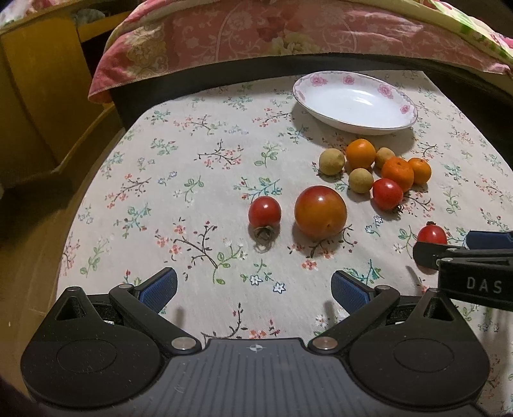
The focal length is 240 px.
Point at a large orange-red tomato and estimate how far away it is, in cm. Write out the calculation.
Position in the image: (319, 210)
Edge pixels: (311, 186), (328, 237)
Apparent size = sqrt((328 - 311)^2 + (237 - 186)^2) = 54 px
Actual size ≈ 4.2 cm
Depth = focal length * actual size / apparent size = 240 * 4.2 / 54 = 18.7 cm
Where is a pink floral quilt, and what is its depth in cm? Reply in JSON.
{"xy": [159, 41], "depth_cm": 31.2}
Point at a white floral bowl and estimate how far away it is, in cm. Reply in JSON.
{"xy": [349, 102], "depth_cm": 32.2}
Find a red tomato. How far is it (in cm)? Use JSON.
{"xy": [387, 194], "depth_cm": 19.6}
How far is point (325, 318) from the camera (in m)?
0.157
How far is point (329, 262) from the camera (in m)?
0.184
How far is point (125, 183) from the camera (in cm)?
25.8
